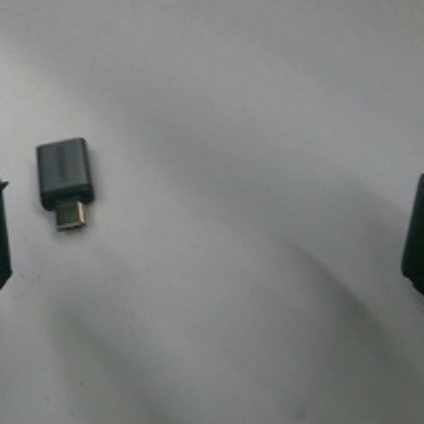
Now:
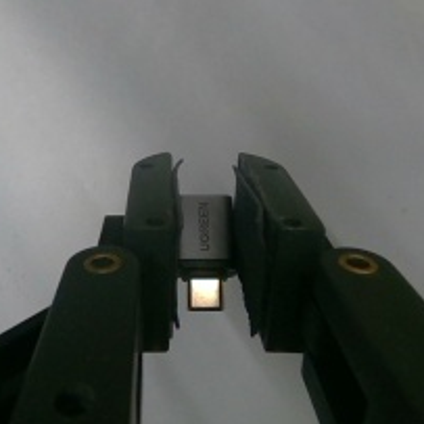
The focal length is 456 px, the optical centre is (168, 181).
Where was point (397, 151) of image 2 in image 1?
[408, 87]
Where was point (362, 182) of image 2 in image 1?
[384, 119]
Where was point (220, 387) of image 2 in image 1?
[305, 356]
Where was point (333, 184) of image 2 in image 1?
[356, 126]
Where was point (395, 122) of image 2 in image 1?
[395, 64]
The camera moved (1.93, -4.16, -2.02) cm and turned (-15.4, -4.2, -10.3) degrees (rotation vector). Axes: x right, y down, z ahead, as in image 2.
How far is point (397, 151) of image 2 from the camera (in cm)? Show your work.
Same point in image 1: (408, 87)
Lens distortion: small
Without the rotation = (408, 87) rotated by (15.4, 4.2, 10.3) degrees = (503, -3)
Shift in y = -3 - 151 = -154 px
Pixels from centre = -3 - 181 = -184 px
Depth = (focal length * move down - pixels from centre * move ahead) / shift = (456 * (-4.16) - (-184) * (-2.02)) / (-154) = (-1896.96 - 371.68) / (-154) = -2268.64 / (-154) = 14.7 cm
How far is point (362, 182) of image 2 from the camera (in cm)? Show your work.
Same point in image 1: (384, 119)
Lens distortion: small
Without the rotation = (384, 119) rotated by (15.4, 4.2, 10.3) degrees = (463, 30)
Shift in y = 30 - 182 = -152 px
Pixels from centre = 30 - 181 = -151 px
Depth = (focal length * move down - pixels from centre * move ahead) / shift = (456 * (-4.16) - (-151) * (-2.02)) / (-152) = (-1896.96 - 305.02) / (-152) = -2201.98 / (-152) = 14.5 cm
